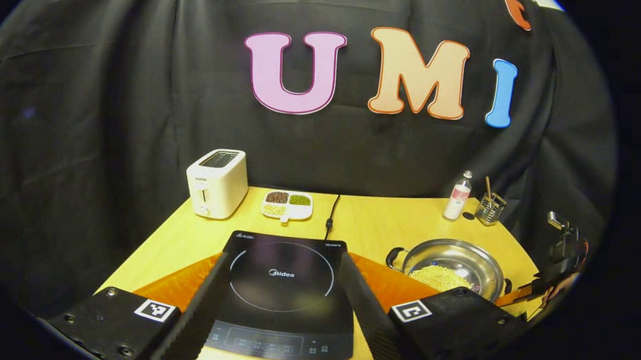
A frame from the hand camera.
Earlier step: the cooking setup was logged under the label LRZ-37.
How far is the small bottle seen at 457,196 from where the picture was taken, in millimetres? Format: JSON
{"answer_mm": 629}
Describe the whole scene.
A yellow wooden table stands before a black cloth backdrop with large colourful letters on it. A white toaster and a divided dish of small foods are toward the back left, a black cooktop is in the front centre, and a metal pot holding yellowish contents is on the right. A bottle and a small container sit behind the pot, and the gripper's jaws reach in from the bottom.
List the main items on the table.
Toaster, divided dish, cooktop, metal pot, bottle, small container
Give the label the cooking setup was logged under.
LRZ-37
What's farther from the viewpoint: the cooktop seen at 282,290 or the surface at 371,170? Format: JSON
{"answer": "surface at 371,170"}
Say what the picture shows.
A gripper's view of a yellow table with a black cooktop, a white toaster, a divided dish, a metal pot and a bottle in front of a black cloth.
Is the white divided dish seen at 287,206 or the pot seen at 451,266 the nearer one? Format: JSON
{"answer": "pot"}
